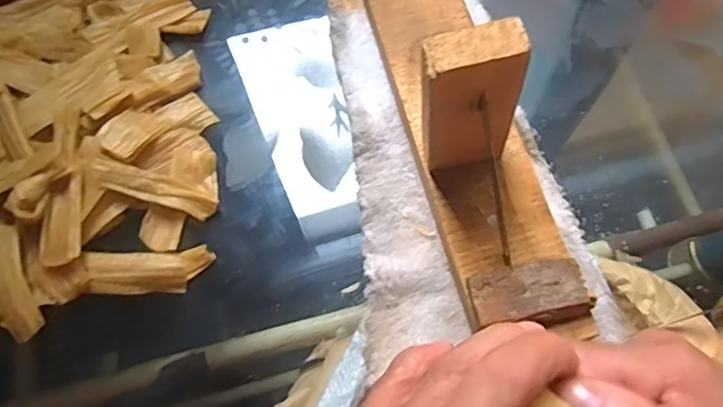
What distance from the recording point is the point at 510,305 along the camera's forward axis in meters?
0.29

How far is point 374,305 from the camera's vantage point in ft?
1.07

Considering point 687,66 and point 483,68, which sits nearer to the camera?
point 483,68

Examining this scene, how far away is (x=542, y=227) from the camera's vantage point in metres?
0.32

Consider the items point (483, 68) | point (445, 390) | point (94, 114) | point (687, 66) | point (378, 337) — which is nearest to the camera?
point (445, 390)

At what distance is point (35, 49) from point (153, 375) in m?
0.22

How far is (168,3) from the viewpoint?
1.287ft

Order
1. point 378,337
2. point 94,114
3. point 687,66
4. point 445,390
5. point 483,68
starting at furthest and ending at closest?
point 687,66
point 94,114
point 378,337
point 483,68
point 445,390

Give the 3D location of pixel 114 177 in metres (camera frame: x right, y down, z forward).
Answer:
(-0.136, -0.015, 0.339)

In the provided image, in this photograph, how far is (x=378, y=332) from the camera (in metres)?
0.32

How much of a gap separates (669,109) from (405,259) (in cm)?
59.7

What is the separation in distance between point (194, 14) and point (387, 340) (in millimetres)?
244

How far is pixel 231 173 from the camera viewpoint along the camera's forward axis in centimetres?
36.2

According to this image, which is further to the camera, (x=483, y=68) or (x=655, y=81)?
(x=655, y=81)

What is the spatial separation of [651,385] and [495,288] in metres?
0.09

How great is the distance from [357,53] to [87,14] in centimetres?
17.8

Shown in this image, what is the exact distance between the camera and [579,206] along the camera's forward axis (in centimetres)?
34.0

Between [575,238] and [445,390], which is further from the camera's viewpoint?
[575,238]

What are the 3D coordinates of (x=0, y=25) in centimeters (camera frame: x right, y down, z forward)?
(-21.8, -10.8, 37.0)

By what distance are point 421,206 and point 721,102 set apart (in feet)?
1.92

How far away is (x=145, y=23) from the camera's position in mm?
384

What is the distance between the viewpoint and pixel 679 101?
755 mm

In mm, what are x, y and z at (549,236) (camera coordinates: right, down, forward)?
(100, 17, 315)
